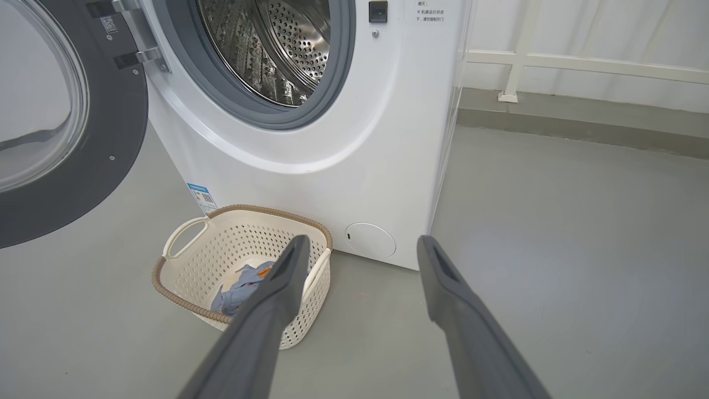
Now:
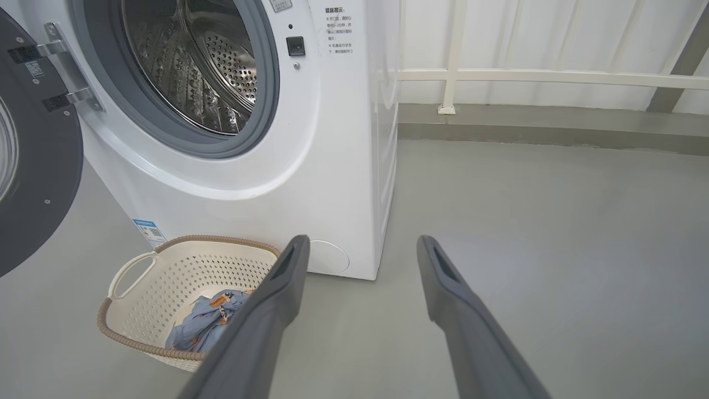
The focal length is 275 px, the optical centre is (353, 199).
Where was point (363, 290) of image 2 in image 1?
[406, 279]
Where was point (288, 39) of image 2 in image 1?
[371, 3]
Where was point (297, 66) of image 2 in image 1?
[375, 34]
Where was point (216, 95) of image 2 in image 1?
[273, 65]
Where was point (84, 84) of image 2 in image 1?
[153, 44]
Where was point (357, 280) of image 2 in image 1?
[401, 269]
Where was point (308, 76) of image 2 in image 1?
[386, 46]
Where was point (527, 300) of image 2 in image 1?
[586, 312]
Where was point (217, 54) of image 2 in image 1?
[278, 22]
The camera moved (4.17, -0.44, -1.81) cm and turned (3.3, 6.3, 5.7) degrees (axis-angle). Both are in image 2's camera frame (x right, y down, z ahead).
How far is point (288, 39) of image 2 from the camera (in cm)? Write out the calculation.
Match in image 1: (371, 3)
Lens distortion: small
Corrected for the turn = (371, 3) rotated by (-3.3, -6.3, -5.7) degrees = (323, 26)
Shift in x = 323 - 288 = 35 px
Pixels from centre = 323 - 353 = -30 px
Depth = (focal length × move right - pixels from centre × move ahead) / shift = (275 × 4.17 - (-30) × (-1.81)) / 35 = (1146.75 - 54.3) / 35 = 1092.45 / 35 = 31.2 cm
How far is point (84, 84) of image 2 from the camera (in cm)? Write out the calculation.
Match in image 1: (153, 44)
Lens distortion: too large to triangulate
Depth ≈ 40.6 cm
